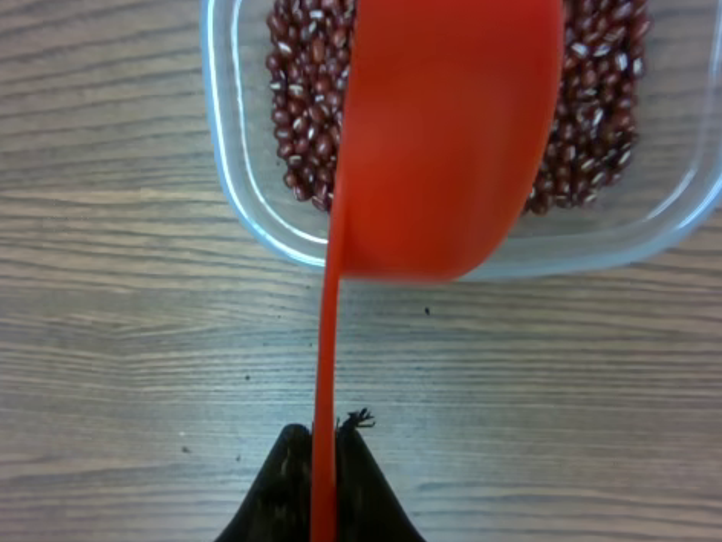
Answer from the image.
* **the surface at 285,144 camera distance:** 18.6 cm
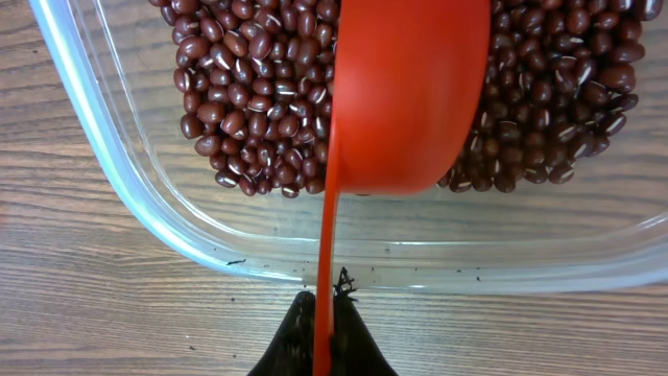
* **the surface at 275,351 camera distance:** 6.2 cm
